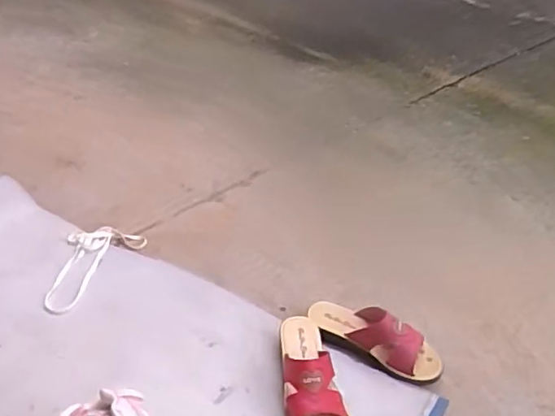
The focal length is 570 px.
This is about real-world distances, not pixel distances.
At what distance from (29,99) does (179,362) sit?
3.568ft

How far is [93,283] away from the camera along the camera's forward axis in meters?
1.071

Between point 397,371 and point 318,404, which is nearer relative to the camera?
point 318,404

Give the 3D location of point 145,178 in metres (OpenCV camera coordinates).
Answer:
(-0.320, -0.072, 1.388)

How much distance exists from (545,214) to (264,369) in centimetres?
76.9

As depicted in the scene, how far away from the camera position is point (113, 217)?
4.115 ft

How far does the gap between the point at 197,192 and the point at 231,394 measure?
540 millimetres

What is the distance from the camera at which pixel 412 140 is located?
1.600 metres

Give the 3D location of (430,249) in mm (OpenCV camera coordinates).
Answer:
(321, 88, 1202)

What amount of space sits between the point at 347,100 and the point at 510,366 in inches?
44.20

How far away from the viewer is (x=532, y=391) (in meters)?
0.903

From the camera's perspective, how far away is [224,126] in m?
1.597

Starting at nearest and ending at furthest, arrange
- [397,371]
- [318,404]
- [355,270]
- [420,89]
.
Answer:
[318,404]
[397,371]
[355,270]
[420,89]

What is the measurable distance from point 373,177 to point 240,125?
0.415m

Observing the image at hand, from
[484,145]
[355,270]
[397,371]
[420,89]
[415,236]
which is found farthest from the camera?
[420,89]

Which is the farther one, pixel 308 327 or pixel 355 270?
pixel 355 270

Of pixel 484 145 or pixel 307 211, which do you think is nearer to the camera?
pixel 307 211

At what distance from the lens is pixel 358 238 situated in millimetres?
1218

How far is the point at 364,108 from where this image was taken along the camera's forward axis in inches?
69.69

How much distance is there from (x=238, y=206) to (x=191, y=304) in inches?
12.99

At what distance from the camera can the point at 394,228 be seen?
127.3 cm

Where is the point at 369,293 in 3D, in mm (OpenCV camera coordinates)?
(171, 159, 1064)

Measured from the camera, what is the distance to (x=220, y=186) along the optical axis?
1337 millimetres
